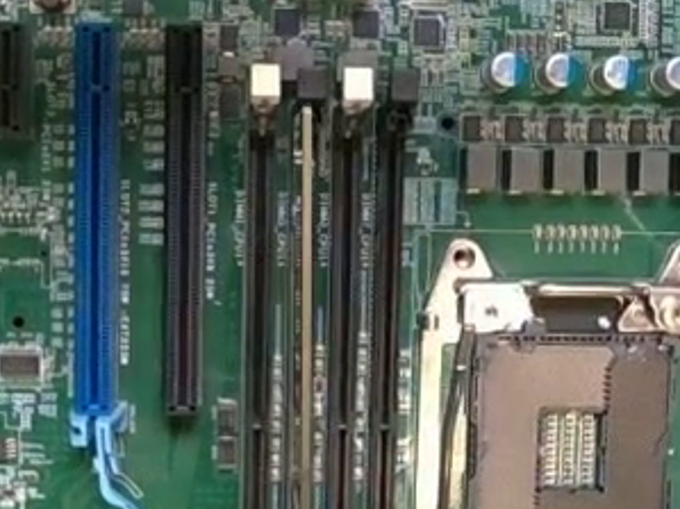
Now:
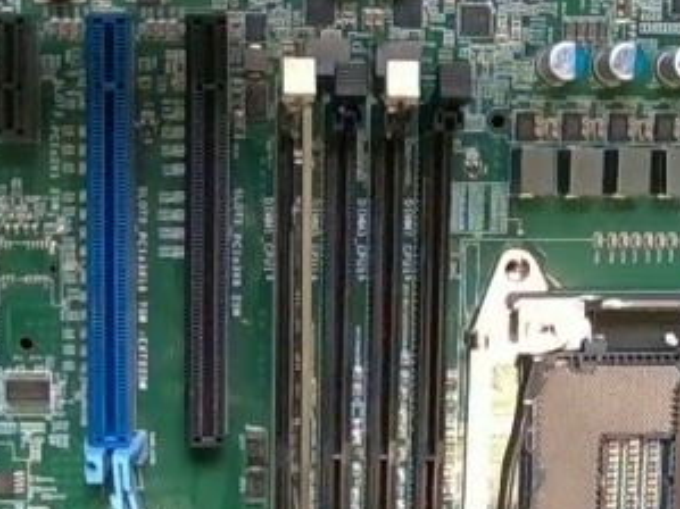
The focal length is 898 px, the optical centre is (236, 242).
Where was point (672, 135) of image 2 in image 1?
[604, 137]
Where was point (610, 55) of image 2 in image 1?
[546, 65]
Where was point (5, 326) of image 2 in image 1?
[0, 305]
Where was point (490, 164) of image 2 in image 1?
[440, 162]
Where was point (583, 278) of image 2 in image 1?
[523, 266]
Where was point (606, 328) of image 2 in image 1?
[544, 311]
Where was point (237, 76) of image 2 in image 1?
[212, 80]
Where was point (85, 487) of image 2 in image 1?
[71, 452]
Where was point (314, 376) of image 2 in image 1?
[280, 353]
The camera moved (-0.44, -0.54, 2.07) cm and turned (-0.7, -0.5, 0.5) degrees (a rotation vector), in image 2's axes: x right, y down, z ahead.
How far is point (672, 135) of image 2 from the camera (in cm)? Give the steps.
Match in image 1: (604, 137)
Lens distortion: small
Corrected for the turn = (604, 137) rotated by (0.7, 0.5, -0.5) degrees = (613, 122)
Parallax in x = 613 − 672 = -59 px
Pixels from centre = 613 − 236 = 377 px
Depth = (focal length × move right − pixels from centre × move ahead) ÷ parallax = (898 × (-0.44) − 377 × 2.07) ÷ (-59) = (-395.12 − 780.39) ÷ (-59) = -1175.51 ÷ (-59) = 19.9 cm
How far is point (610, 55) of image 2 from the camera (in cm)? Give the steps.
Match in image 1: (546, 65)
Lens distortion: small
Corrected for the turn = (546, 65) rotated by (0.7, 0.5, -0.5) degrees = (554, 50)
Parallax in x = 554 − 610 = -56 px
Pixels from centre = 554 − 236 = 318 px
Depth = (focal length × move right − pixels from centre × move ahead) ÷ parallax = (898 × (-0.44) − 318 × 2.07) ÷ (-56) = (-395.12 − 658.26) ÷ (-56) = -1053.38 ÷ (-56) = 18.8 cm
